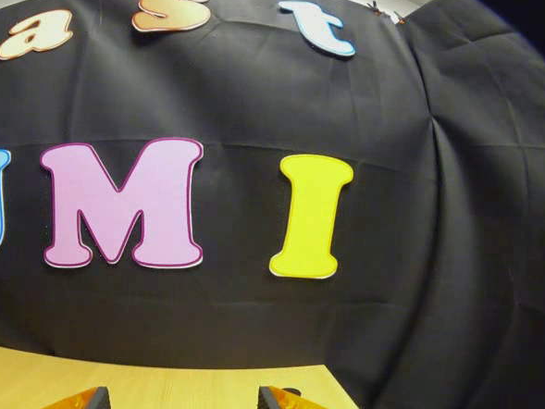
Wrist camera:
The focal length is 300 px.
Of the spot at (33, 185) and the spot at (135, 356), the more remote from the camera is the spot at (135, 356).
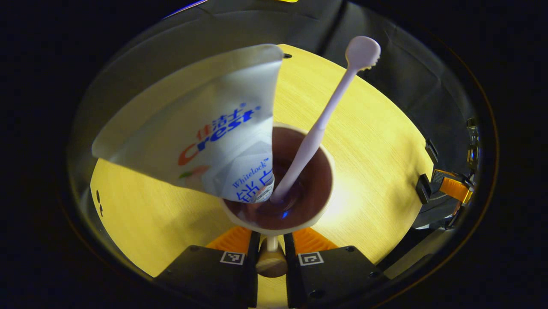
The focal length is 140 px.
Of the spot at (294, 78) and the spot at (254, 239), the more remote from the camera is the spot at (294, 78).
